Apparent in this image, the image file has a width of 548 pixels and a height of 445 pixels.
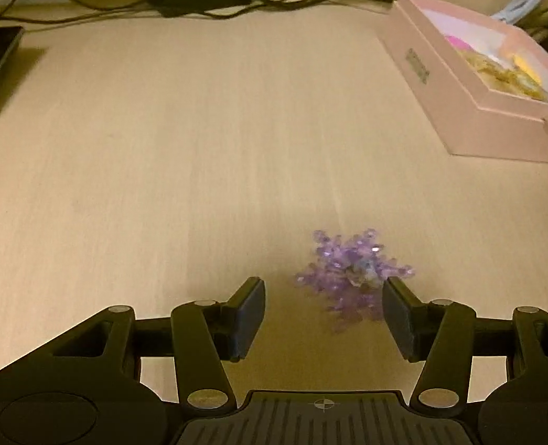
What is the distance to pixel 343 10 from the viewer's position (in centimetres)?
46.2

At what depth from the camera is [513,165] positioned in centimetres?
32.3

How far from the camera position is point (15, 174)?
220 millimetres

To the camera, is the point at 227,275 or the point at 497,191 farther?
the point at 497,191

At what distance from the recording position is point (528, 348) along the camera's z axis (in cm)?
6.9

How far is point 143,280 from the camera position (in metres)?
0.20

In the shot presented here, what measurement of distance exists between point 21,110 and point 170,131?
0.421ft

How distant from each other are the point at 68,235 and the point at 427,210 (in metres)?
0.23

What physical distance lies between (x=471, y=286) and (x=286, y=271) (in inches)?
4.71

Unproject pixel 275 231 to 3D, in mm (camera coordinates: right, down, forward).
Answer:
(1, 5, 233)

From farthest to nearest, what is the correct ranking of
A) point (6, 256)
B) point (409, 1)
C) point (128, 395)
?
point (409, 1) > point (6, 256) > point (128, 395)

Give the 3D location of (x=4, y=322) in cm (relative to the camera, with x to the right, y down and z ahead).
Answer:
(-14.0, 5.3, 16.5)

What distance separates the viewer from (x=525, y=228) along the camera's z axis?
27.3 centimetres

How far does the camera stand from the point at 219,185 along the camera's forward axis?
247mm

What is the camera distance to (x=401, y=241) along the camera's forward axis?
0.24 m

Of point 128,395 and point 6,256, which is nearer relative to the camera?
point 128,395

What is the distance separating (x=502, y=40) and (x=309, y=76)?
30.0cm
